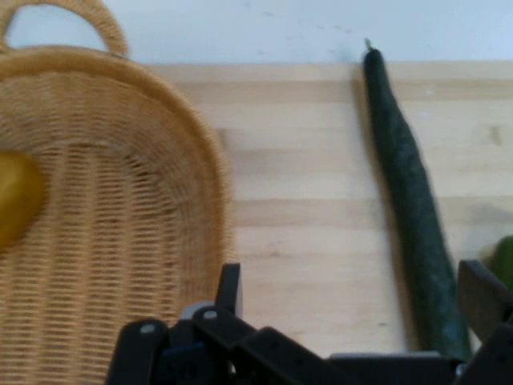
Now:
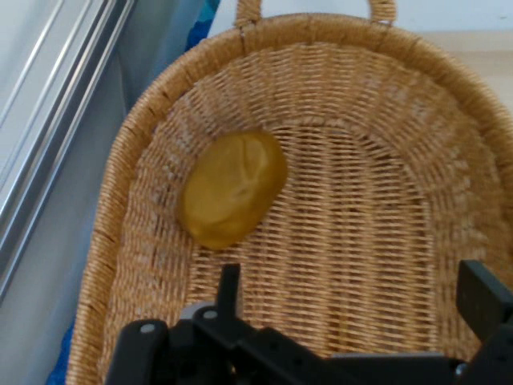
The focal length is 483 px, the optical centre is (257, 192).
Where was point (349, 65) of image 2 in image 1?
[105, 92]
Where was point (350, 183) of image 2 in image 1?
[113, 197]
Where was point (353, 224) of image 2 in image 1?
[113, 233]
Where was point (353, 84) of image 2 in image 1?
[113, 109]
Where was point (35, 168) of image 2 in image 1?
out of view
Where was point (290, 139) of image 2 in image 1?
[60, 158]
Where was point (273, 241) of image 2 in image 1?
[37, 252]
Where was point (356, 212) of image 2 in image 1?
[117, 222]
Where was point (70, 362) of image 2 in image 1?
out of view
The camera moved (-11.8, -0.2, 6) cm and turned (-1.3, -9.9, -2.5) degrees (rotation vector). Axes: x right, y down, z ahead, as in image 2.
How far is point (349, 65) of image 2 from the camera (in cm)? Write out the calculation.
Match in image 1: (105, 92)
Lens distortion: small
Without the rotation = (105, 92) rotated by (1.3, 9.9, 2.5) degrees = (197, 80)
Shift in x = 197 - 349 = -152 px
Pixels from centre = 197 - 257 = -60 px
Depth = (focal length × move right - pixels from centre × move ahead) / shift = (483 × (-11.8) - (-60) × 6) / (-152) = (-5699.4 - (-360)) / (-152) = -5339.4 / (-152) = 35.1 cm
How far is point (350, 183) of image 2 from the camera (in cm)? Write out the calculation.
Match in image 1: (113, 197)
Lens distortion: small
Without the rotation = (113, 197) rotated by (1.3, 9.9, 2.5) degrees = (200, 182)
Shift in x = 200 - 350 = -150 px
Pixels from centre = 200 - 257 = -57 px
Depth = (focal length × move right - pixels from centre × move ahead) / shift = (483 × (-11.8) - (-57) × 6) / (-150) = (-5699.4 - (-342)) / (-150) = -5357.4 / (-150) = 35.7 cm
